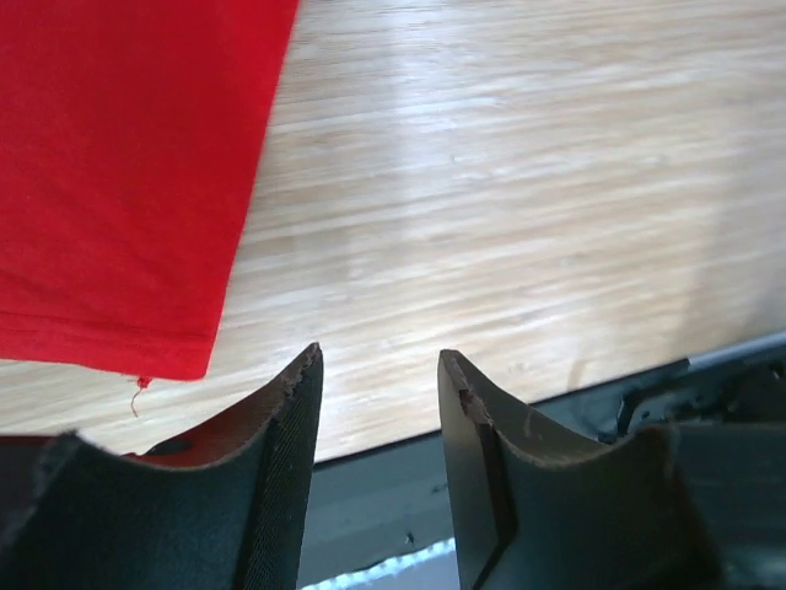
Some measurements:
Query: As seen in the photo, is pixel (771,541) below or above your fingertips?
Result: In the photo, pixel (771,541) is below the fingertips.
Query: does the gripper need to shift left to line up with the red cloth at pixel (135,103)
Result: yes
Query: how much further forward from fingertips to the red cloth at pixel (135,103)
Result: 1.8 in along the approach axis.
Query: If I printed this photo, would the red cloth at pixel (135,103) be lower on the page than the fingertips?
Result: No.
